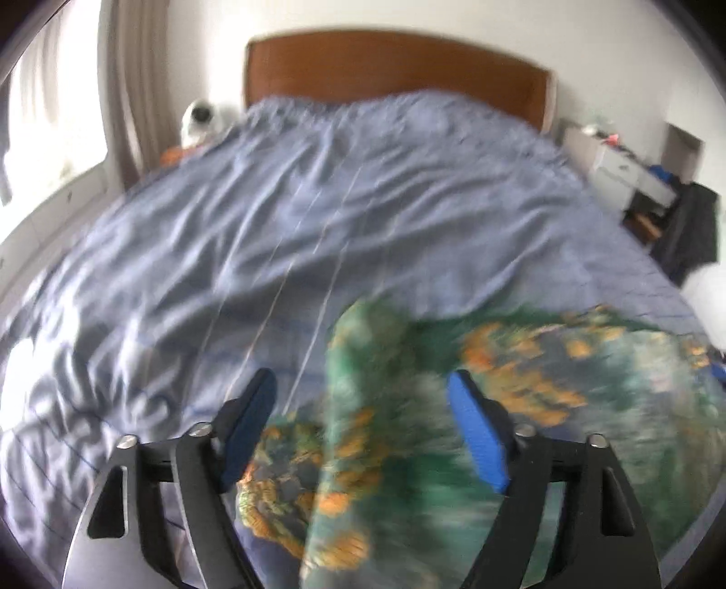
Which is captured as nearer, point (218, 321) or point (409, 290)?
point (218, 321)

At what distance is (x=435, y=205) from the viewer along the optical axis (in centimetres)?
47.2

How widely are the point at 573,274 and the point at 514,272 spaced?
133 mm

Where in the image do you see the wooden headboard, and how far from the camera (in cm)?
(390, 73), 110.9 cm

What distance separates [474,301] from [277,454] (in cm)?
25.1

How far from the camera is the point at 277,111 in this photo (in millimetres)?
1012

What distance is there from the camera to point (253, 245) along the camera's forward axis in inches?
13.51

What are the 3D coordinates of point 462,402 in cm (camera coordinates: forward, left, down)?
(8.9, -3.6, 3.5)

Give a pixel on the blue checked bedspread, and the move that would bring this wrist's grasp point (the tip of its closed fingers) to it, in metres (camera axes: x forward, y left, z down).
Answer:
[318,218], offset (0.268, 0.062, -0.157)

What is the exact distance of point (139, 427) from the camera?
0.529 ft

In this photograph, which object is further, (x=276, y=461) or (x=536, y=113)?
(x=536, y=113)

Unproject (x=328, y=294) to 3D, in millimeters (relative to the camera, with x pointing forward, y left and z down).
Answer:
(271, 31, -7)

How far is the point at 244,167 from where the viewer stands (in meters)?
0.604

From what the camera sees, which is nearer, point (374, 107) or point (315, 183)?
point (315, 183)

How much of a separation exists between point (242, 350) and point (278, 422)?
3.52 inches

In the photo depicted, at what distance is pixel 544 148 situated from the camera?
921mm

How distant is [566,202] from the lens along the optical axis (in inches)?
25.23

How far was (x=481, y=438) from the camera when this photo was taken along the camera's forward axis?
0.234 feet

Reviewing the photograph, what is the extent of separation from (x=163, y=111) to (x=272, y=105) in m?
1.095
